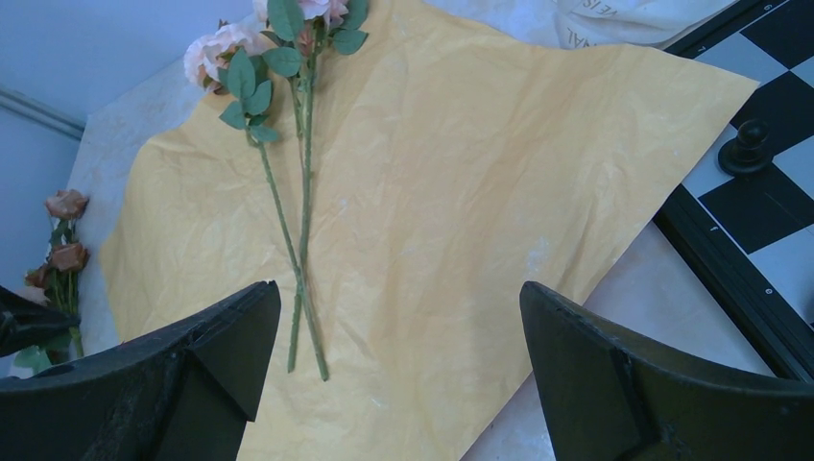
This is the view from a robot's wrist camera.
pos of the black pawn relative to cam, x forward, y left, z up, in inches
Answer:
(7.8, -6.4, 1.4)
